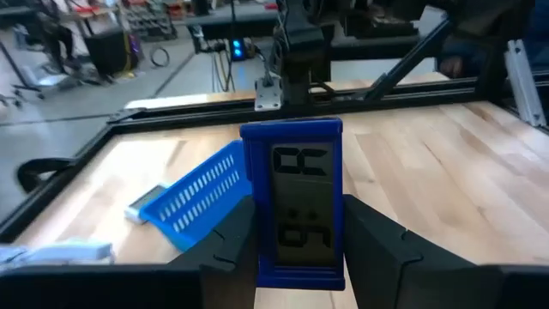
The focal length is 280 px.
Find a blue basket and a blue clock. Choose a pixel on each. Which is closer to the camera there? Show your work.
Blue basket: pixel (193, 205), depth ≈ 31.9 cm
Blue clock: pixel (292, 148), depth ≈ 8.9 cm
Depths: 8.9 < 31.9
Answer: blue clock
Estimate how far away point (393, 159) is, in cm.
39.7
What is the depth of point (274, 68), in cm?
49.6
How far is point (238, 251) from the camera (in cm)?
6.4
